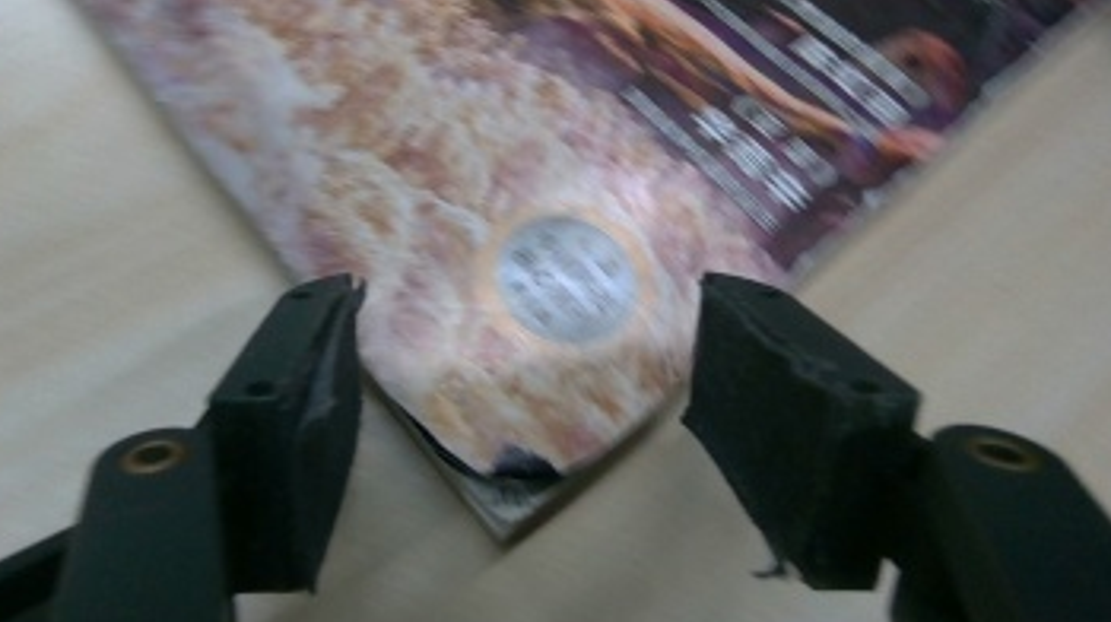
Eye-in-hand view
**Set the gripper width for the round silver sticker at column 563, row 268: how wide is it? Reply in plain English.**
A grasp on the round silver sticker at column 563, row 268 requires a jaw opening of about 0.021m.

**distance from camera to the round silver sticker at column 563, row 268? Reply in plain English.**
The round silver sticker at column 563, row 268 sits 0.107m from the camera.

